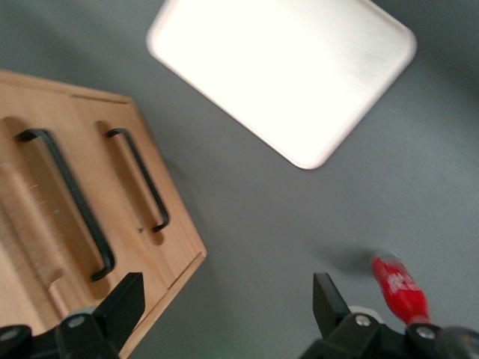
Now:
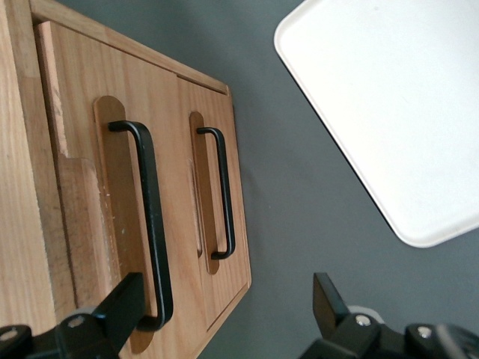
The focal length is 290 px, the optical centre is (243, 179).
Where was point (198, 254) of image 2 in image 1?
[140, 230]
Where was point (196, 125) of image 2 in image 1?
[104, 131]
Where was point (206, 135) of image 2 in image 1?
[116, 137]
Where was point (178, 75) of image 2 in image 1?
[73, 95]
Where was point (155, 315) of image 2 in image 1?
[101, 268]
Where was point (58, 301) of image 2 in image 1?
[15, 265]
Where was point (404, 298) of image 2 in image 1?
[321, 212]
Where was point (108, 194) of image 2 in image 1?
[35, 185]
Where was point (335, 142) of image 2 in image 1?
[226, 112]
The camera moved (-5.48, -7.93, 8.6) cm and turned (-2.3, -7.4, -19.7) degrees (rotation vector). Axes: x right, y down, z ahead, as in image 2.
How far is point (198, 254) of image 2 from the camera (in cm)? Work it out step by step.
Same point in image 1: (140, 230)
Lens distortion: small
Without the rotation = (140, 230) rotated by (2.3, 7.4, 19.7) degrees = (172, 187)
Shift in y = 187 - 254 = -67 px
Pixels from centre = 187 - 179 = 8 px
Depth = (focal length * move down - pixels from centre * move ahead) / shift = (290 * (-7.93) - 8 * 8.6) / (-67) = (-2299.7 - 68.8) / (-67) = -2368.5 / (-67) = 35.4 cm
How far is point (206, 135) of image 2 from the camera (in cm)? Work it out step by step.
Same point in image 1: (116, 137)
Lens distortion: small
Without the rotation = (116, 137) rotated by (2.3, 7.4, 19.7) degrees = (179, 94)
Shift in y = 94 - 135 = -41 px
Pixels from centre = 94 - 179 = -85 px
Depth = (focal length * move down - pixels from centre * move ahead) / shift = (290 * (-7.93) - (-85) * 8.6) / (-41) = (-2299.7 - (-731)) / (-41) = -1568.7 / (-41) = 38.3 cm
